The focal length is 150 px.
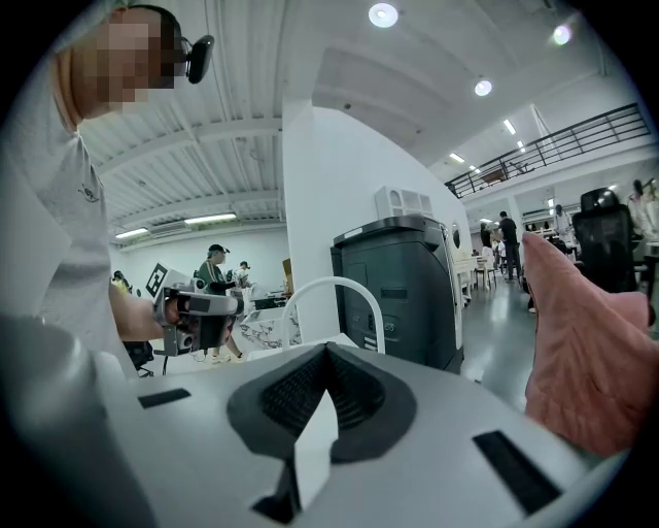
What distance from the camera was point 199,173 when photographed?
1.83 meters

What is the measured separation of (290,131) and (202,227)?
3861 millimetres

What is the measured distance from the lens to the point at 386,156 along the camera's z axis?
2243mm

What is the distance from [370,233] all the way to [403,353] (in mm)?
562

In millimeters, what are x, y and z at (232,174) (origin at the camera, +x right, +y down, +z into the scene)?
(-1610, -1513, 2127)

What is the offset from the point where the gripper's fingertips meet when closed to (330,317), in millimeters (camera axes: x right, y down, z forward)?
(13, 265, 830)

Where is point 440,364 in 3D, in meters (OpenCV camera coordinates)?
(0.524, 0.465, 0.568)

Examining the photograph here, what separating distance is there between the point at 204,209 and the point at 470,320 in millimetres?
4855

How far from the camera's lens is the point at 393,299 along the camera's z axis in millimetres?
644

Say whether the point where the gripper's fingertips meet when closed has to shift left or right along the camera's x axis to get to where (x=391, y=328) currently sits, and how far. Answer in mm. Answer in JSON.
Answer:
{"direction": "right", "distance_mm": 292}

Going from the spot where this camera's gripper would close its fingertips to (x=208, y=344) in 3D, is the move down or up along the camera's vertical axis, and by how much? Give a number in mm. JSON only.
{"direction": "down", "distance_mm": 78}

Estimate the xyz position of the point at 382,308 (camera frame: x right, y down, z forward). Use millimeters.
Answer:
(248, 200, 688)

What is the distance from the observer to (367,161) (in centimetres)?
209.0

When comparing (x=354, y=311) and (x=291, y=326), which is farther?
(x=291, y=326)

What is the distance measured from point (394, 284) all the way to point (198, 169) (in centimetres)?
297.1

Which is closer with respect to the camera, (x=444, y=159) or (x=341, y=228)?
(x=341, y=228)

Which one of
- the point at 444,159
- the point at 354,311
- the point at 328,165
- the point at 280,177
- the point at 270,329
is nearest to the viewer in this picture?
the point at 354,311

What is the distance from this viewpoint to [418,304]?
0.58 meters

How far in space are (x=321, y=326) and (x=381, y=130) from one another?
19.984 ft

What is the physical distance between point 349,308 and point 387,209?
63.53 inches

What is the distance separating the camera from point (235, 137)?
1280mm

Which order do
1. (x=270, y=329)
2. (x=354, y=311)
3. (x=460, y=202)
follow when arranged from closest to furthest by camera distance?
(x=354, y=311)
(x=270, y=329)
(x=460, y=202)

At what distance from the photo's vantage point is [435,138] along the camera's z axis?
3.92 meters

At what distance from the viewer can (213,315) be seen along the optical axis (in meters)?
0.19

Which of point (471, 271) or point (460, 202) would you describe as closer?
point (471, 271)

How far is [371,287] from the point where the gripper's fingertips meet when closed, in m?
0.67

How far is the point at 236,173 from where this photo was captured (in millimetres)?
2141
